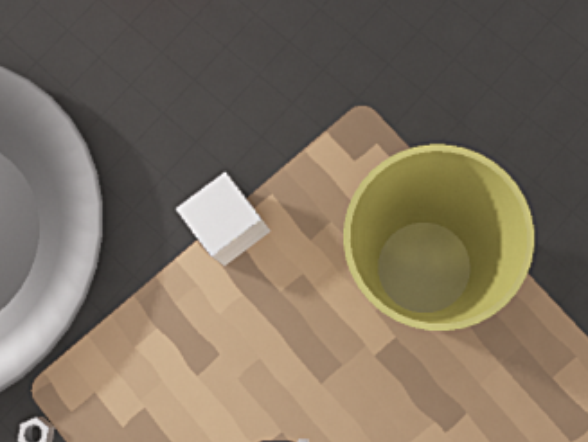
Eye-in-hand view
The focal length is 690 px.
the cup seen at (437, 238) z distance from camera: 398 millimetres.
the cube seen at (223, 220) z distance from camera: 385 millimetres.
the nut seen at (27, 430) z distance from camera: 402 millimetres.
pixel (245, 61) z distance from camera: 441 millimetres.
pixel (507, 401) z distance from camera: 378 millimetres.
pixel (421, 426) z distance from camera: 380 millimetres.
